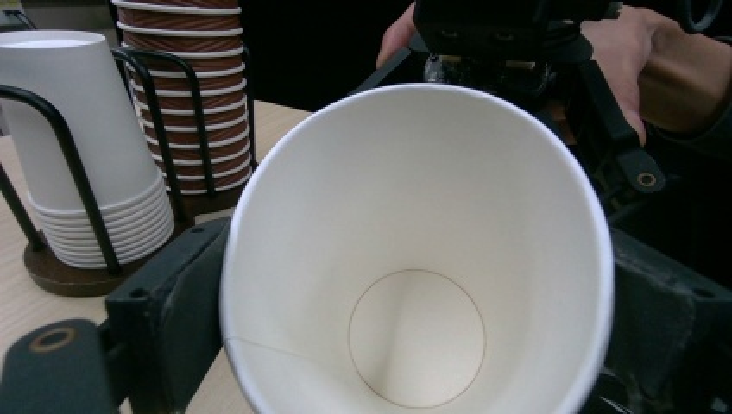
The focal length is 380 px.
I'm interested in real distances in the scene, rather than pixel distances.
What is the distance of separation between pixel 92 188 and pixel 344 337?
7.34 inches

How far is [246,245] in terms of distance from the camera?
0.270 feet

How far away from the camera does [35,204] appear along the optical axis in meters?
0.223

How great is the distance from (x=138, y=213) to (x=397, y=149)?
21.0cm

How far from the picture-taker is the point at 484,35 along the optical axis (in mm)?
135

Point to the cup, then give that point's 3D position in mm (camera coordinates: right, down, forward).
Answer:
(415, 259), at (17, 18, 127)

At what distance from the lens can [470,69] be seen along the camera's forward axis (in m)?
0.153

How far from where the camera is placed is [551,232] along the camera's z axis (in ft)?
0.259

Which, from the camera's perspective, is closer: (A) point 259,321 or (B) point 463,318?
(A) point 259,321

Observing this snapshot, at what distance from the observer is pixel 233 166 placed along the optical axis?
329 millimetres

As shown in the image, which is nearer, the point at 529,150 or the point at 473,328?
the point at 529,150

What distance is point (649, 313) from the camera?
6.1cm

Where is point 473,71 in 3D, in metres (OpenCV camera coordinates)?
(0.044, -0.055, 0.152)

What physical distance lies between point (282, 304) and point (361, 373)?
0.039 meters

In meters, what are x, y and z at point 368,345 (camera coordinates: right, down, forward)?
(0.001, 0.044, 0.118)

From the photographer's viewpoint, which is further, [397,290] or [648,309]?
[397,290]

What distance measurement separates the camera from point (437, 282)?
0.125 metres

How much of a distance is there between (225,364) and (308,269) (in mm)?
142
